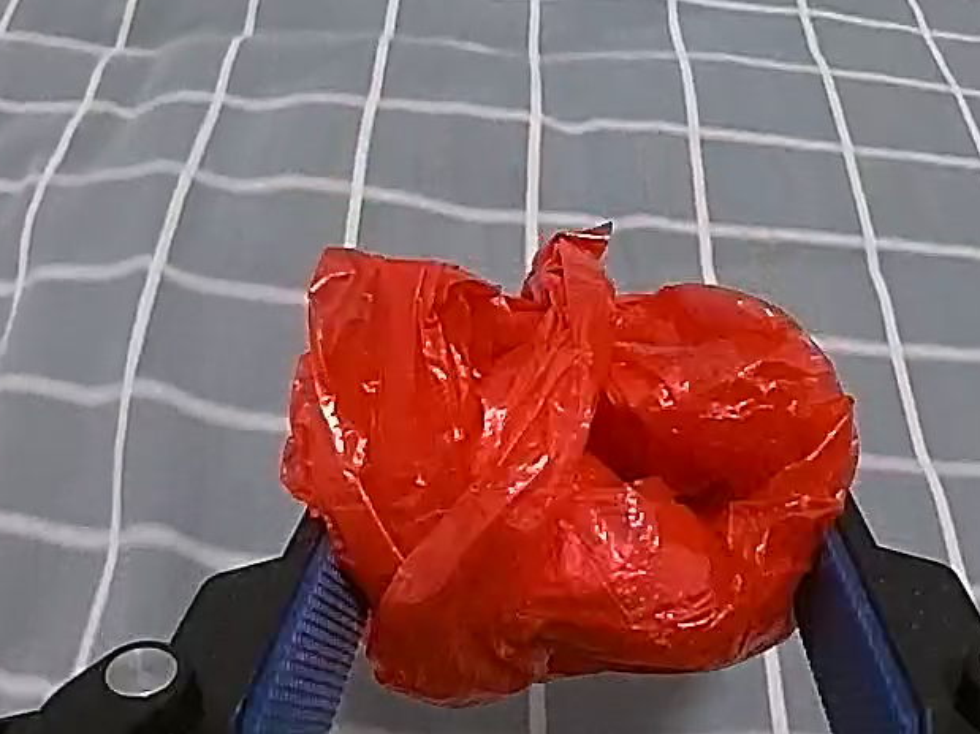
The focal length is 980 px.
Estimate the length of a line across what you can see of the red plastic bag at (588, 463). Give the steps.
Physical size ≈ 6.1 cm
Edge pixels: (286, 482), (856, 447)
Apparent size = √((856 − 286)² + (482 − 447)²) = 571 px
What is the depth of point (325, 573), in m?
0.092
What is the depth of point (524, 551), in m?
0.089
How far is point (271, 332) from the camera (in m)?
0.233
